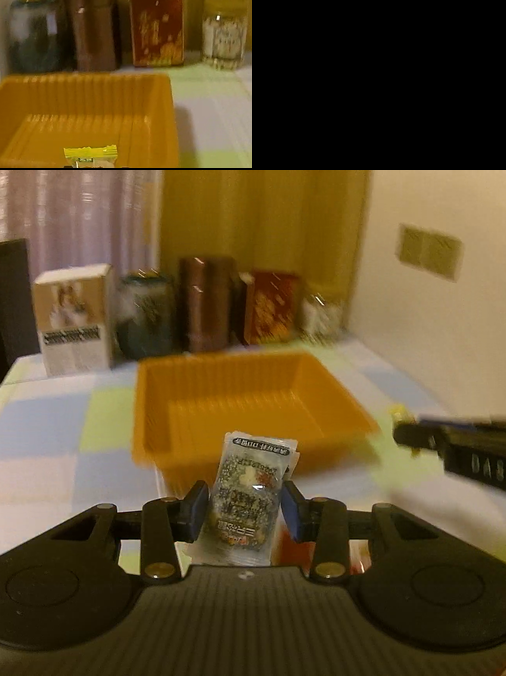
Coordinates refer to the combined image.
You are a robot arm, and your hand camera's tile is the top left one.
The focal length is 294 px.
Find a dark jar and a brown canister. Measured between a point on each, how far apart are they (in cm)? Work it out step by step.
Dark jar: pixel (36, 33), depth: about 56.9 cm
Brown canister: pixel (93, 25), depth: about 55.9 cm
Gap in the image plane: about 11.4 cm
Depth gap = 56.9 - 55.9 = 1.0 cm
Total distance = sqrt(gap in the image plane^2 + depth gap^2) = sqrt(11.4^2 + 1.0^2) = 11.4 cm
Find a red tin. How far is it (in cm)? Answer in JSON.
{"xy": [157, 27], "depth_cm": 55.5}
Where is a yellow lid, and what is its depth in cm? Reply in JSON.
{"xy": [226, 6], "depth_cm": 51.9}
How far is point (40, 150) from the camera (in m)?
0.405
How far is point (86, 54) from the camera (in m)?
0.590
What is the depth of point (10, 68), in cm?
63.3
